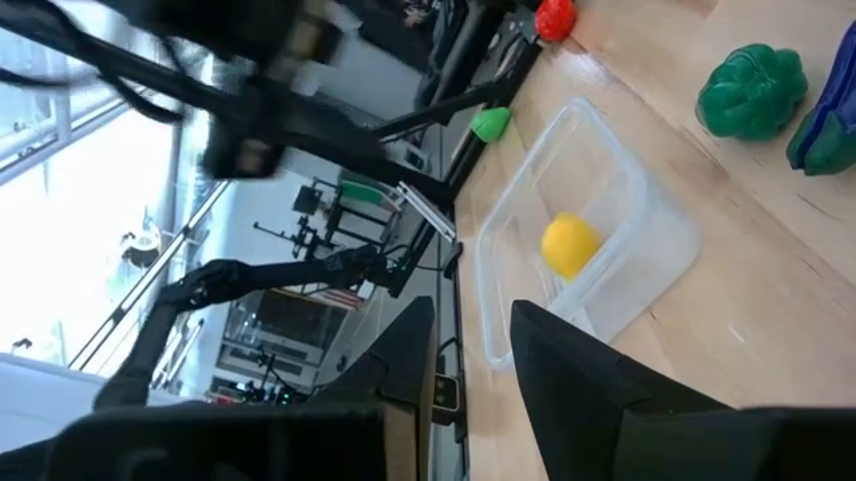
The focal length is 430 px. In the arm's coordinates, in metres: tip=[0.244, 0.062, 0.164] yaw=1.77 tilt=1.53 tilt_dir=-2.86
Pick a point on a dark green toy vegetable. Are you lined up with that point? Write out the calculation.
Dark green toy vegetable: pixel (751, 95)
Going straight down, the gripper lands: right of the picture
Gap right in the picture: about 0.101 m (as if seen from straight overhead; perspective puts the point's pixel left of the landing spot)
Gap up in the picture: about 0.145 m
Picture right, in the arm's axes = (cos(yaw), sin(yaw)) = (cos(1.77), sin(1.77)) = (-0.198, 0.980)
Picture up, in the arm's axes = (-sin(yaw), cos(yaw)) = (-0.980, -0.198)
Move = gap right * picture right + gap up * picture up = 0.101 * (-0.198, 0.980) + 0.145 * (-0.980, -0.198) = (-0.162, 0.070) m
Goal = tip + move = (0.244, 0.062) + (-0.162, 0.070) = (0.082, 0.132) m
Length of the move = sqrt((-0.162)^2 + 0.070^2) = 0.176 m
Lined up (within 0.02 m)? 0.176 >= 0.02, so no
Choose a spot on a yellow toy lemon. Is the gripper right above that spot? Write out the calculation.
Yellow toy lemon: pixel (571, 239)
Going straight down, the gripper lands: right of the picture
Gap right in the picture: about -0.023 m
Gap up in the picture: about 0.198 m
Picture right, in the arm's axes = (cos(yaw), sin(yaw)) = (cos(1.77), sin(1.77)) = (-0.198, 0.980)
Picture up, in the arm's axes = (-sin(yaw), cos(yaw)) = (-0.980, -0.198)
Move = gap right * picture right + gap up * picture up = -0.023 * (-0.198, 0.980) + 0.198 * (-0.980, -0.198) = (-0.189, -0.062) m
Goal = tip + move = (0.244, 0.062) + (-0.189, -0.062) = (0.055, 0.000) m
Length of the move = sqrt((-0.189)^2 + (-0.062)^2) = 0.199 m
Lined up (within 0.02 m)? 0.199 >= 0.02, so no
